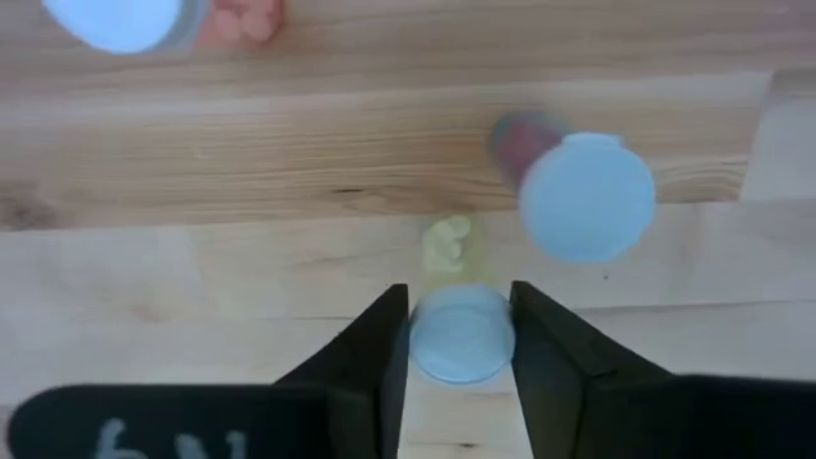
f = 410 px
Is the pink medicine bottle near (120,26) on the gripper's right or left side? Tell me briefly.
Left, that's it.
